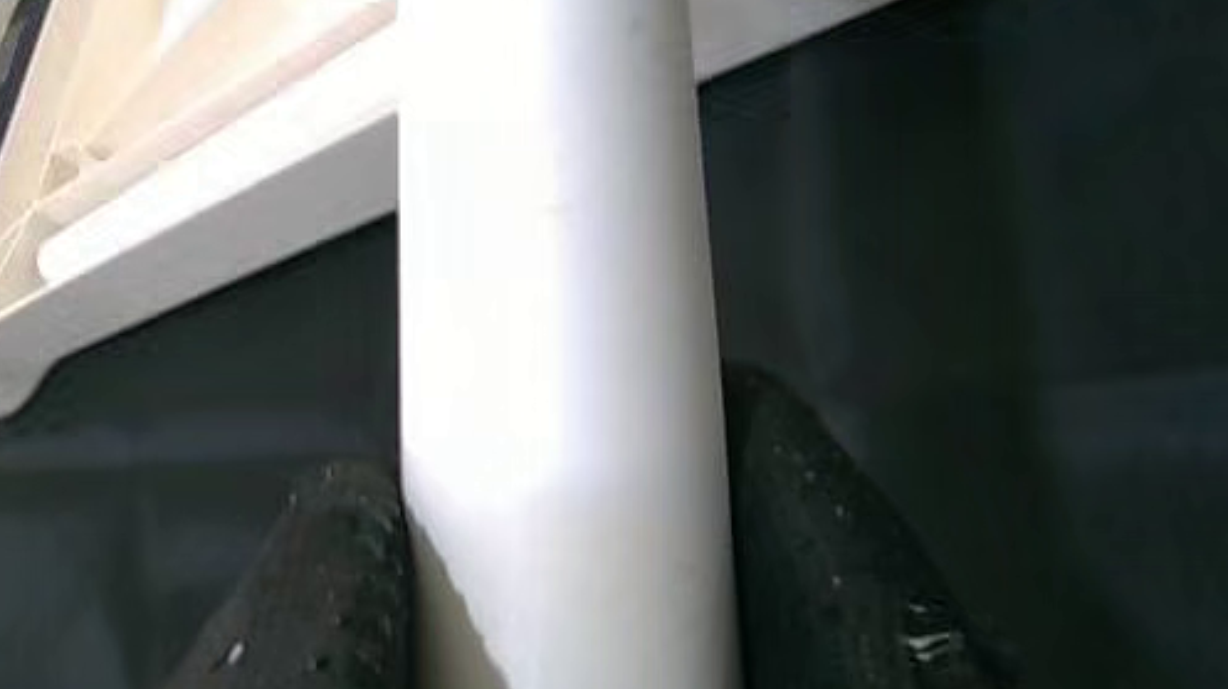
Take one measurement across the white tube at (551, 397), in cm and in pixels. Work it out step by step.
Physical size ≈ 2.7 cm
Edge pixels: (404, 400), (718, 395)
Size in pixels = √((718 − 404)² + (400 − 395)²) = 314 px
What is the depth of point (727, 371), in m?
0.093
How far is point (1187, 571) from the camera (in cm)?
13.3
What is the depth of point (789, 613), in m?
0.071
